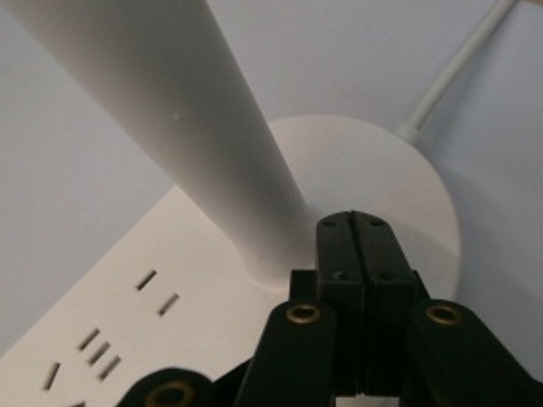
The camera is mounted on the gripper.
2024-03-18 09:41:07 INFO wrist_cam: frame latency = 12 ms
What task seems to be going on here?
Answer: The gripper seems to be positioned near a white device with outlet slots, but the exact task isn't clear.
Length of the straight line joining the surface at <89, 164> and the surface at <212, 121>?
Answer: 167 millimetres
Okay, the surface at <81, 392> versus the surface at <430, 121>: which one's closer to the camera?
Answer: The surface at <81, 392>
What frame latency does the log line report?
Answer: The log line reports a frame latency of 12 ms.
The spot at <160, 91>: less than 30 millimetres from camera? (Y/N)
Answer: N
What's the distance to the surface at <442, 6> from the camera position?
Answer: 194 millimetres
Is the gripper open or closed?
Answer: It looks closed.
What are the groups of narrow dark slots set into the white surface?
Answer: They look like power outlet sockets.
